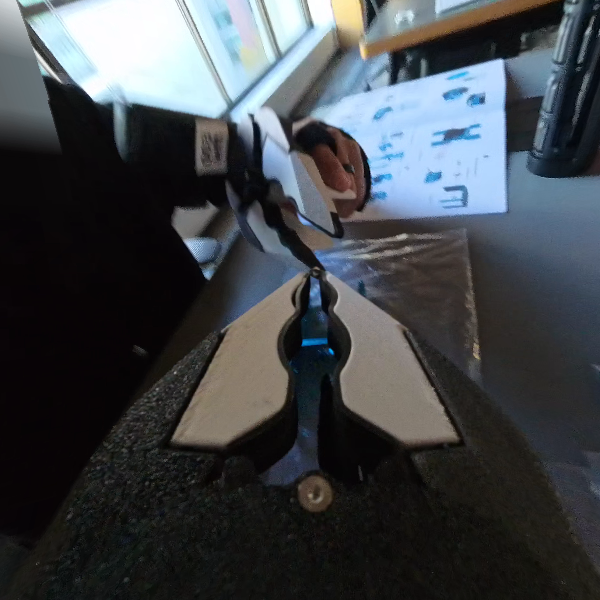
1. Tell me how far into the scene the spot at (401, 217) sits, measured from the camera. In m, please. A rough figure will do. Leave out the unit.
0.32
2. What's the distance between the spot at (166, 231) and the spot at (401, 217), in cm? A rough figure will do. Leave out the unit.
30
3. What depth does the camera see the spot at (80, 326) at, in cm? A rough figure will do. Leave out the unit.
31
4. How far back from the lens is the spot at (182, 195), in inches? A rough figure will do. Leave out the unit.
17
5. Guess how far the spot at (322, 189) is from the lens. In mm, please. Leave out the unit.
178
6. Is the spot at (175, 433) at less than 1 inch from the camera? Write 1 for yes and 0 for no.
0
